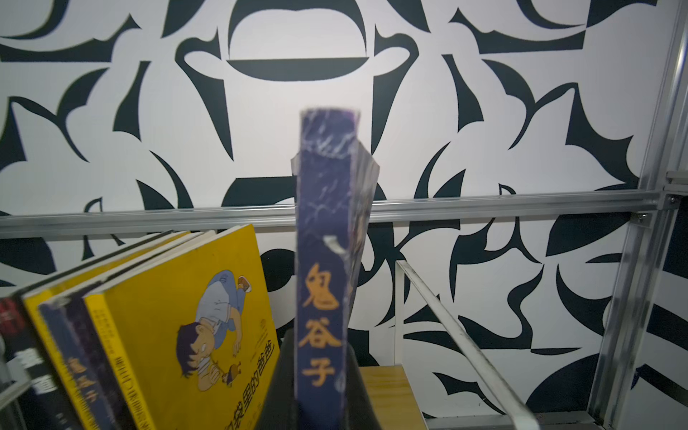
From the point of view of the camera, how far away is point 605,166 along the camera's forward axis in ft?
1.39

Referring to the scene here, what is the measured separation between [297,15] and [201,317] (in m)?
0.40

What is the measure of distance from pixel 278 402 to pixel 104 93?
0.51m

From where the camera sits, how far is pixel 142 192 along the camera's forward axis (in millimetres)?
407

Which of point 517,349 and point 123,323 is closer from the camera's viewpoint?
point 123,323

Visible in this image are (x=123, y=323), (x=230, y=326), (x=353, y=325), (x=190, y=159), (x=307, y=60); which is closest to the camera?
(x=123, y=323)

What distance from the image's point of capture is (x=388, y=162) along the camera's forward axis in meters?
0.41

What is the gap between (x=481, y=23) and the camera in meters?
0.37

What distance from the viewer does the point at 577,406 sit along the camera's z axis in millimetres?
514

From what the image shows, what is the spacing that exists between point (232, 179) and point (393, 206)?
27.3 centimetres

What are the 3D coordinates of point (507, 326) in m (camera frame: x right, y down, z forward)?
(0.362, 0.206, 0.485)

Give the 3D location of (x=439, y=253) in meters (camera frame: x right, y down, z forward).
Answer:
(0.208, 0.064, 0.453)

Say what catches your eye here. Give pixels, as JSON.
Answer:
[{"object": "dark-blue book", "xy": [323, 261]}]

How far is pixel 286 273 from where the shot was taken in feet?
1.48

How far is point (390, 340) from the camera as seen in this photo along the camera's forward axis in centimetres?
48.4

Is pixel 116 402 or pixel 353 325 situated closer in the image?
pixel 116 402

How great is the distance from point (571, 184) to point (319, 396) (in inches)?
22.69

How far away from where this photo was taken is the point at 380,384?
31.6 centimetres
